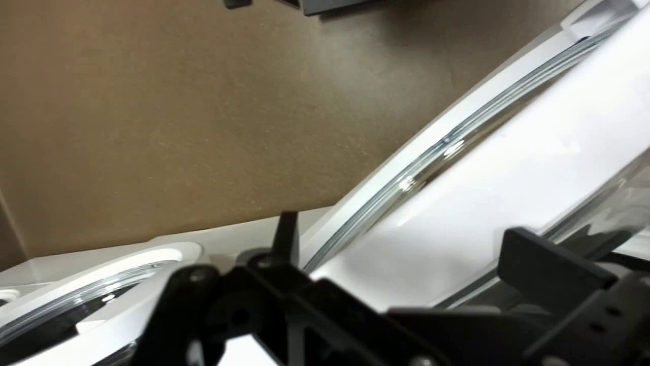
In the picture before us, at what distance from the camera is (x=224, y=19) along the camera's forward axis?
1019 millimetres

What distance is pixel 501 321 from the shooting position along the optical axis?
0.09m

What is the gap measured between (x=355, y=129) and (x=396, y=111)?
0.12 m

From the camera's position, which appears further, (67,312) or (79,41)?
(79,41)

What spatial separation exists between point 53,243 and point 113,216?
390 mm

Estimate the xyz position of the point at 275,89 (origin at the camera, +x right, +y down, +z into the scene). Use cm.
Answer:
(-14.4, -26.1, 102.3)

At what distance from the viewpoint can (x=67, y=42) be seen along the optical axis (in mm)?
1220

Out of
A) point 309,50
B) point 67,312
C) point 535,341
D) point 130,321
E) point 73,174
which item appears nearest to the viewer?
point 535,341

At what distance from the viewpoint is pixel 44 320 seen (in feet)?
2.61

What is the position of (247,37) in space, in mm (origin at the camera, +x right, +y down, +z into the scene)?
(-218, -399, 1010)

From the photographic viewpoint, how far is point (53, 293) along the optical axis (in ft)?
2.56

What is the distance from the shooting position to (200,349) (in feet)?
0.28

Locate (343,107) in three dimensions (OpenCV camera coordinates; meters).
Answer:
(0.040, -0.201, 0.968)

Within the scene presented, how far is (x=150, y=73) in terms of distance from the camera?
1.15 meters

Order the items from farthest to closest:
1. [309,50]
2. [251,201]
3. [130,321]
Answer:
[251,201], [309,50], [130,321]

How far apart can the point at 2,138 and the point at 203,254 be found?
1300mm

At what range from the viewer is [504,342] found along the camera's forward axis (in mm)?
85

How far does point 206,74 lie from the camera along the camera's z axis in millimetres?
1083

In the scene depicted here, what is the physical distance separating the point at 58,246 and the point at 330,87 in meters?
1.33

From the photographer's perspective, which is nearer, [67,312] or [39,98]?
[67,312]

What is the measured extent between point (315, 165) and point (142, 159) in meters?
0.62

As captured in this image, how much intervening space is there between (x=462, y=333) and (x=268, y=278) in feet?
0.17

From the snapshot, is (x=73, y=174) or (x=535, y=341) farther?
(x=73, y=174)
